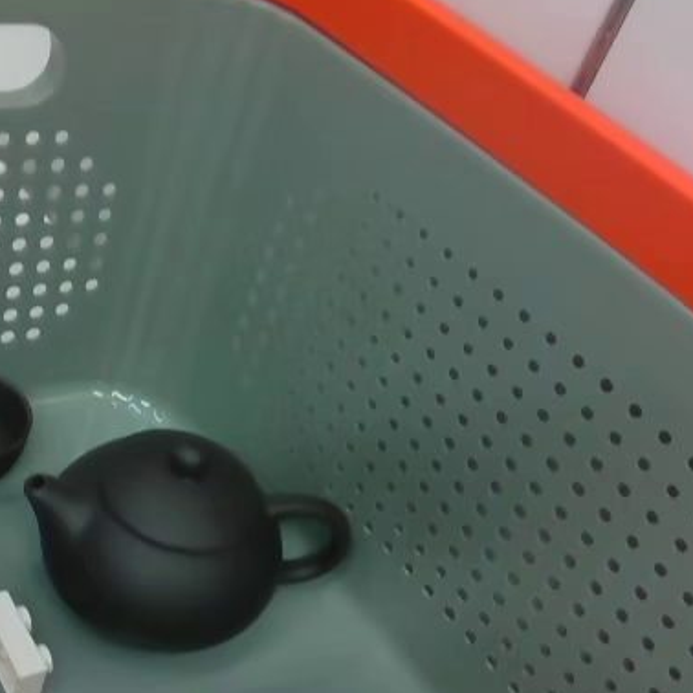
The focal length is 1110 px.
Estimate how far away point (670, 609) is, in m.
0.309
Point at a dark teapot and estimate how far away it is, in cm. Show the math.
Position in the image: (167, 563)
Opposite edges: (144, 431), (236, 633)
Apparent size = √((236 - 144)² + (633 - 431)²) = 222 px
Real size ≈ 7.6 cm
Distance = focal length · real size / apparent size = 1110 · 7.6 / 222 = 38.0 cm
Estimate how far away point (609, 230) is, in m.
0.304
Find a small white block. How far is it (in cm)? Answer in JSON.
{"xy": [15, 649], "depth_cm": 34.9}
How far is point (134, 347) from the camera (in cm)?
45.9
